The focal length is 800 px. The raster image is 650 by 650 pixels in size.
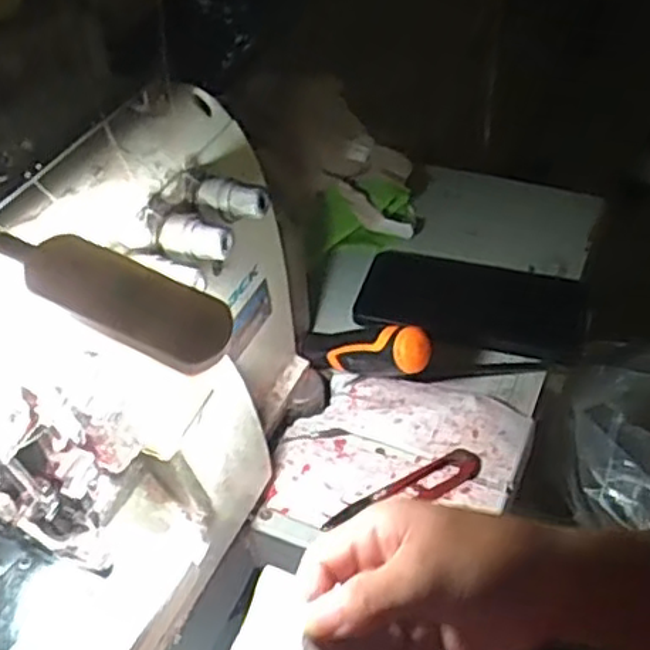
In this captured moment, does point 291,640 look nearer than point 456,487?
Yes

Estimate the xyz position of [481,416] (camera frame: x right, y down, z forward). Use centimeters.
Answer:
(10.2, 5.9, 52.3)

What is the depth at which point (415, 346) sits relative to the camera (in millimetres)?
489

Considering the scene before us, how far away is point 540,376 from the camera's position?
0.558 m

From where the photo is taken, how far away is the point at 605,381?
1.929 ft

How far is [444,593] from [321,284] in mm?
366

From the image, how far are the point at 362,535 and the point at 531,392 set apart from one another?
0.256 meters

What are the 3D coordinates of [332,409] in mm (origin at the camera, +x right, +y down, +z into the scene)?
(5, 57, 541)

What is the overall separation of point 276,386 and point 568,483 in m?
0.209

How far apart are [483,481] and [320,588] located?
0.647 ft

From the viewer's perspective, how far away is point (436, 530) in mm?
320

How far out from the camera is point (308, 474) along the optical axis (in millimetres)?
499

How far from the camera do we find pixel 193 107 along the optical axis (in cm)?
40.8

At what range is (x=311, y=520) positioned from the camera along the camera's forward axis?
0.480 m

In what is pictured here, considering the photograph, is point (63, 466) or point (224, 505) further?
point (224, 505)

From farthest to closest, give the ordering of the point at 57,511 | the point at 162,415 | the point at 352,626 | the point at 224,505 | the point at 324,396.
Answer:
the point at 324,396
the point at 224,505
the point at 162,415
the point at 57,511
the point at 352,626

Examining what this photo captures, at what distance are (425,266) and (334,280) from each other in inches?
2.99

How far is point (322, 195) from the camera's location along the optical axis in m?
0.631

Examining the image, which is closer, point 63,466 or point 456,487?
point 63,466

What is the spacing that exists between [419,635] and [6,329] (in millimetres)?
213

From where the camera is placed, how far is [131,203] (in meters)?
0.371

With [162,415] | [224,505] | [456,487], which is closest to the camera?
[162,415]

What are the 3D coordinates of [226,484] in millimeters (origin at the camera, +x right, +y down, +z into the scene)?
(-54, 87, 434)
